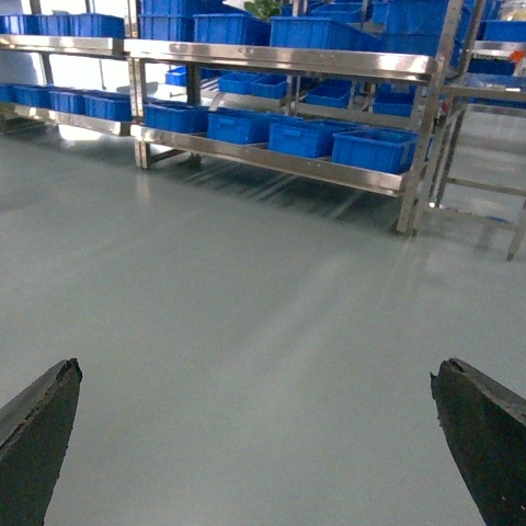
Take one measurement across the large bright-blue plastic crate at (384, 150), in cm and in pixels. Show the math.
True size ≈ 42.2 cm
Endpoints: (334, 144), (414, 154)
Size in pixels = sqrt((414 - 334)^2 + (154 - 144)^2) = 81 px
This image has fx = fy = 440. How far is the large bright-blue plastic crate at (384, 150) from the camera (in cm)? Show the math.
Depth = focal length * true size / size in pixels = 440 * 42.2 / 81 = 229.2 cm
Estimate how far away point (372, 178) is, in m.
2.30
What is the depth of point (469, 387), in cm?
8.9
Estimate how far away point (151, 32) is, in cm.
285.1
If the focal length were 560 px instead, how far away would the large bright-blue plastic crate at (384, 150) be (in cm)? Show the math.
Depth = focal length * true size / size in pixels = 560 * 42.2 / 81 = 291.8 cm
